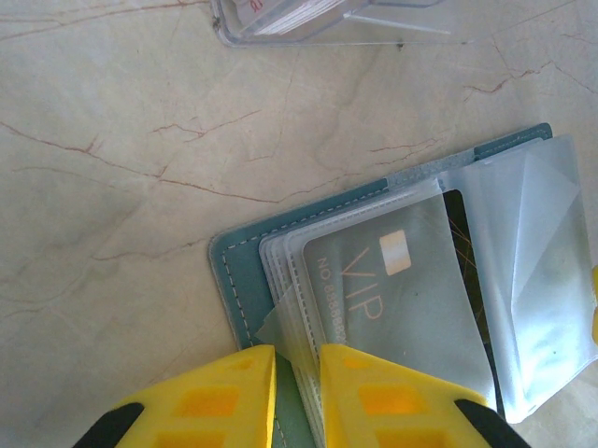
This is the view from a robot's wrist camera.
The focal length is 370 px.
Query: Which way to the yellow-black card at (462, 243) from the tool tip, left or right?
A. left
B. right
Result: B
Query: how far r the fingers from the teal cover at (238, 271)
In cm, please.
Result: 2.8 centimetres.
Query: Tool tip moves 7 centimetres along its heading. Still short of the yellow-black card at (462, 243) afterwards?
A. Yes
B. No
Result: B
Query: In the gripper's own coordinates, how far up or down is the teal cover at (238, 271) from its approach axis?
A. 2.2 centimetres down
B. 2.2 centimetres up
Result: B
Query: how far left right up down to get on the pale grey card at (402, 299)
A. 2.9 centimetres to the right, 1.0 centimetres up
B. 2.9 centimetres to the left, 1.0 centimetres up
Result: A
